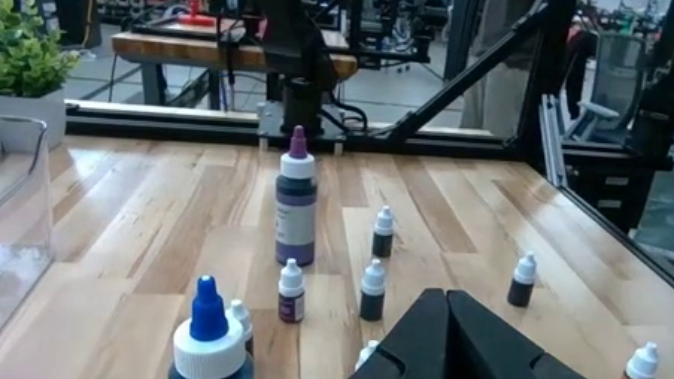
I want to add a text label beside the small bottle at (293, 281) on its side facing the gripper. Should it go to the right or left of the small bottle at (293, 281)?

Right

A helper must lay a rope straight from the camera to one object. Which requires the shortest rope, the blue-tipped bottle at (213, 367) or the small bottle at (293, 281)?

The blue-tipped bottle

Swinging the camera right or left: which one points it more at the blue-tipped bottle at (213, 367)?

Left

